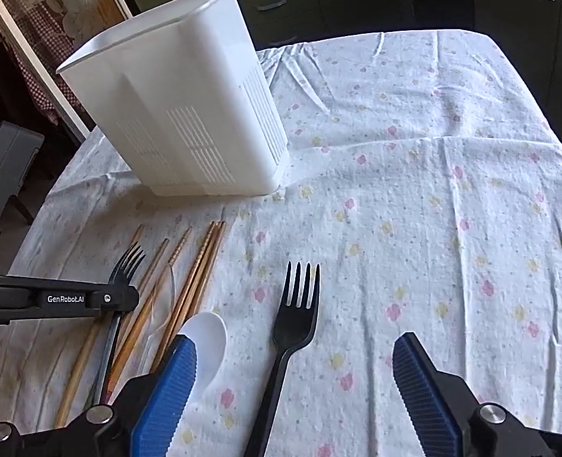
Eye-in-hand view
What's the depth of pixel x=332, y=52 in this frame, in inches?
Approximately 16.8 inches.

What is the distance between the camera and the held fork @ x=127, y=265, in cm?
29.4 centimeters or so.

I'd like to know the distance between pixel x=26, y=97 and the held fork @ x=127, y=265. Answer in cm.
Roughly 168.7 centimeters.

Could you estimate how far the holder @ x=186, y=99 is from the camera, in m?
I'd estimate 0.224 meters.

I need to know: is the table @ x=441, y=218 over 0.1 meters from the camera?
yes

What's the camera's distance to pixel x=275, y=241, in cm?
That's 26.2 centimeters.

